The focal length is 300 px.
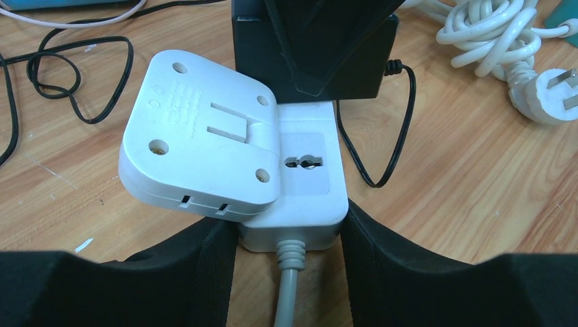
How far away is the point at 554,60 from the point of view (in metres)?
0.239

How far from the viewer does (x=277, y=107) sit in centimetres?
13.3

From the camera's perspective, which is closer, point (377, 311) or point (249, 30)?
point (377, 311)

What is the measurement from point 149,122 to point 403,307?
0.088 m

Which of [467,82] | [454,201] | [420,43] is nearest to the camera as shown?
[454,201]

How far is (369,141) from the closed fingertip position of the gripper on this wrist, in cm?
6.8

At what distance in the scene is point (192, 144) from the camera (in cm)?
9.6

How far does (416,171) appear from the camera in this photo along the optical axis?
175mm

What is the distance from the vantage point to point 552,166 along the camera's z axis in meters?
0.182

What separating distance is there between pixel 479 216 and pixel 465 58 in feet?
0.360

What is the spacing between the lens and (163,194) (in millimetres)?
88

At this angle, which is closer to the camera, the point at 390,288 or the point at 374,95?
the point at 390,288

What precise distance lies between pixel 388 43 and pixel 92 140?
6.69 inches

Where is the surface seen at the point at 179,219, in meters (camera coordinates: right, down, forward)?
(-0.059, 0.027, 0.151)

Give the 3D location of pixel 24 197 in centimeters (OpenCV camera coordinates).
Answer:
(-14.0, 1.6, 15.1)

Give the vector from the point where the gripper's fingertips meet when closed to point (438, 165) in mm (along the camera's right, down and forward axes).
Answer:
(88, -19, 28)

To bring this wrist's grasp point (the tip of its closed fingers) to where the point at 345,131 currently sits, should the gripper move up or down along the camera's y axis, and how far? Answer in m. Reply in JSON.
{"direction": "up", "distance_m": 0.040}

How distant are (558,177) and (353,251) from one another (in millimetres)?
150

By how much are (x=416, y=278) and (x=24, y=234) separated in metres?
0.176

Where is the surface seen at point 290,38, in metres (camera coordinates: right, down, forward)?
(-0.001, -0.049, 0.113)

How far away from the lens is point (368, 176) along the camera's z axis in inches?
6.61

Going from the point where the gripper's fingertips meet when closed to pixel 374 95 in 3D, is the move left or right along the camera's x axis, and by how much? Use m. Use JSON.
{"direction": "right", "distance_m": 0.040}

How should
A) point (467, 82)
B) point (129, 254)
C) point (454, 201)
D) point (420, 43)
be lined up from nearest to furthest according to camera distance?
point (129, 254) → point (454, 201) → point (467, 82) → point (420, 43)

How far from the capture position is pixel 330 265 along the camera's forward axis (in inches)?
5.62

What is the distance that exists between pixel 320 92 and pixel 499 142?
0.135 meters

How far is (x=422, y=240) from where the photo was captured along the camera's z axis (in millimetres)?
152

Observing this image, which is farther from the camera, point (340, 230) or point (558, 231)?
point (558, 231)
